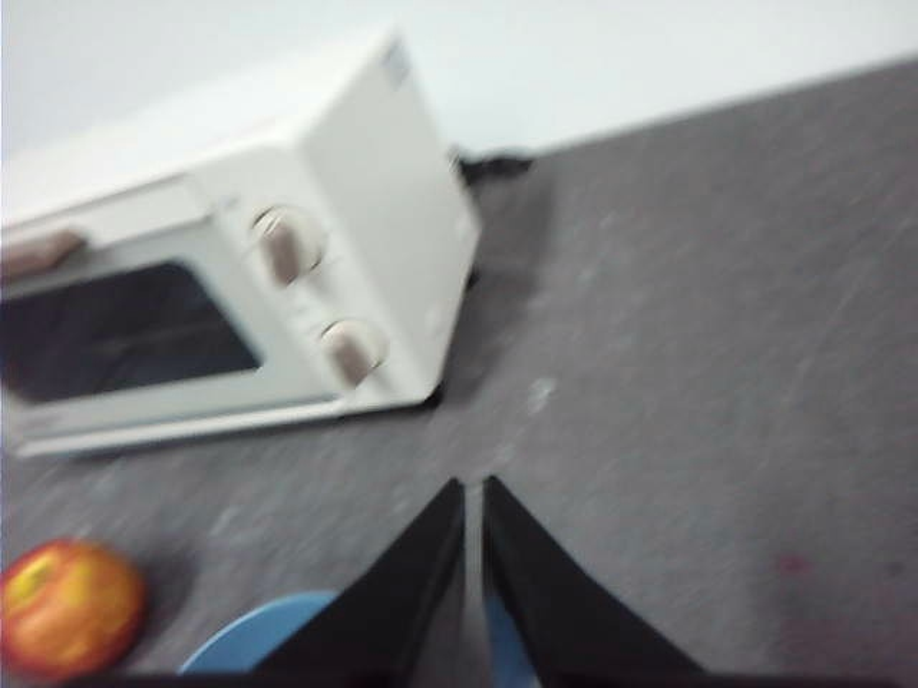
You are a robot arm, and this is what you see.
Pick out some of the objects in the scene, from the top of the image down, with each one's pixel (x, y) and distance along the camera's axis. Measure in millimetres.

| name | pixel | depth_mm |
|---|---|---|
| white toaster oven | [294, 238] | 327 |
| red and yellow apple | [71, 607] | 327 |
| blue plastic object | [244, 642] | 282 |
| blue bowl | [238, 647] | 281 |

